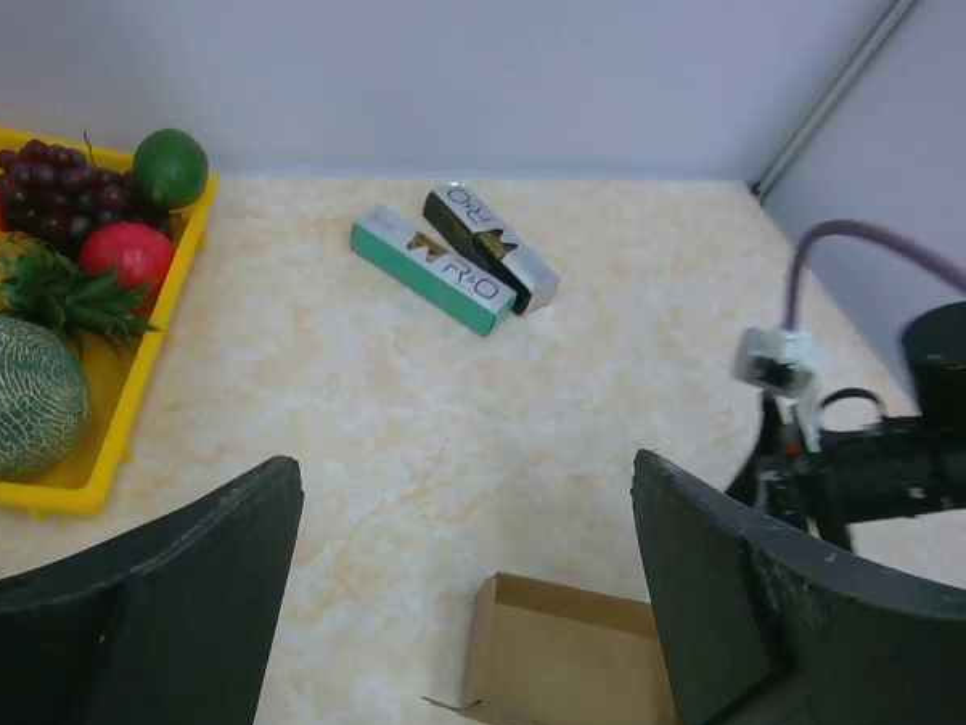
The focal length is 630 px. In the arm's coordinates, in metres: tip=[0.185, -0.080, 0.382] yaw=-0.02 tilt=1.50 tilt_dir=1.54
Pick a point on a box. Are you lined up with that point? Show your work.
Box: pixel (564, 659)
Spot straight below the gripper: (343, 713)
Gap right in the picture ≈ 0.172 m
Gap up in the picture ≈ 0.047 m
Picture right, in the arm's axes = (cos(yaw), sin(yaw)) = (cos(-0.02), sin(-0.02)) = (1.000, -0.020)
Picture up, in the arm's axes = (-sin(yaw), cos(yaw)) = (0.020, 1.000)
Move = gap right × picture right + gap up × picture up = 0.172 × (1.000, -0.020) + 0.047 × (0.020, 1.000) = (0.173, 0.044) m
Goal = tip + move = (0.185, -0.080) + (0.173, 0.044) = (0.358, -0.036) m
Length of the move = √(0.173² + 0.044²) = 0.179 m
Lined up (within 0.02 m)? 0.179 ≥ 0.02, so no
